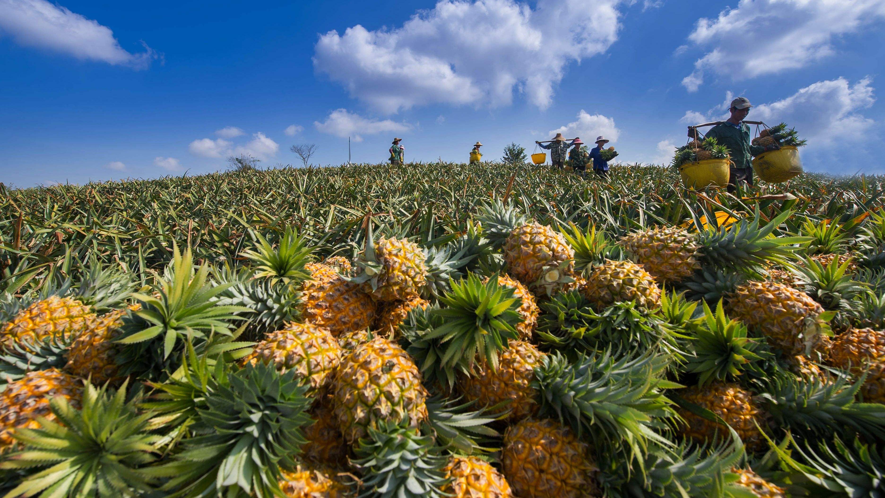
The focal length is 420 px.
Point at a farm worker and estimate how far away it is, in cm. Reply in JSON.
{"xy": [736, 142], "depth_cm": 403.9}
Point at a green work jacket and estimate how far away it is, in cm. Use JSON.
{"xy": [736, 143], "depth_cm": 404.2}
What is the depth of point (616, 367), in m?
1.169
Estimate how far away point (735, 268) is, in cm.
151.0
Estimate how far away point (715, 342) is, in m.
1.260
